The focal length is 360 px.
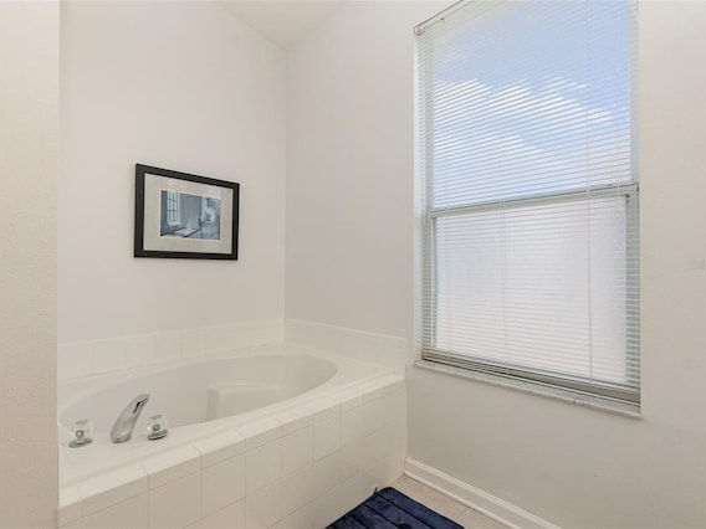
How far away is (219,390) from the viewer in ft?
6.56

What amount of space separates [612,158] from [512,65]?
59 centimetres

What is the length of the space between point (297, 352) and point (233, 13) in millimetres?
2246

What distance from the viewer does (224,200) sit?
2.24 metres

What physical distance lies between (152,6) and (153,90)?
1.49 ft

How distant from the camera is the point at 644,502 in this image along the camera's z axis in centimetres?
123

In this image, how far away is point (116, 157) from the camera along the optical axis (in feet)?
5.91

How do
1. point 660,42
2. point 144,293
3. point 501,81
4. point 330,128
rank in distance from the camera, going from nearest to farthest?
point 660,42, point 501,81, point 144,293, point 330,128

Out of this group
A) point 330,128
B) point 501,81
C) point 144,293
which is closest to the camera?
point 501,81

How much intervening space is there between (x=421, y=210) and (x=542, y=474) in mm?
1250

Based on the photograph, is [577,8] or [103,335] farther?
[103,335]

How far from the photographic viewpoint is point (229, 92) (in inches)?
90.3

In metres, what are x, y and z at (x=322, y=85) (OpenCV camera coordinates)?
(-0.21, -1.20, 2.37)

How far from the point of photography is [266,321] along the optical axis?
8.17 ft

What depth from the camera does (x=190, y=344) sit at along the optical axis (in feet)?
6.84

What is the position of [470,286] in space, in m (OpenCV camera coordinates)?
(0.55, 0.10, 1.71)

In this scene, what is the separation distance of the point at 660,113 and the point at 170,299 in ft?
7.58

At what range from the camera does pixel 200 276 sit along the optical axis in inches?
84.7

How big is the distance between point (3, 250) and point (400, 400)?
166 centimetres

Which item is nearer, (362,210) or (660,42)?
(660,42)

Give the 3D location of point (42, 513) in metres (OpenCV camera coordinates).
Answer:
(-0.74, 0.59, 0.81)

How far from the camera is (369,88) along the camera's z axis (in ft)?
6.82

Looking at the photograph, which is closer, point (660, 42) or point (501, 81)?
point (660, 42)
